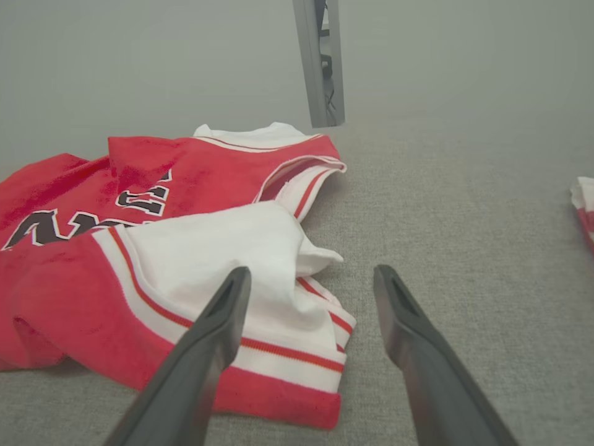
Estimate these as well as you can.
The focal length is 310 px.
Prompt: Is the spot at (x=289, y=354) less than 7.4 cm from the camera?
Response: no

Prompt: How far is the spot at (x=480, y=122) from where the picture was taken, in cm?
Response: 31.3 cm

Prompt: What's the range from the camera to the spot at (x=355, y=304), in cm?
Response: 16.1 cm

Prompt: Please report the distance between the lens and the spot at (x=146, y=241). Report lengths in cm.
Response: 16.6 cm

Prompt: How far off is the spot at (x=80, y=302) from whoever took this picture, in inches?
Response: 5.9 in

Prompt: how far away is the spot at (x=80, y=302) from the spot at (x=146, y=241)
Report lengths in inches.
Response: 1.7 in

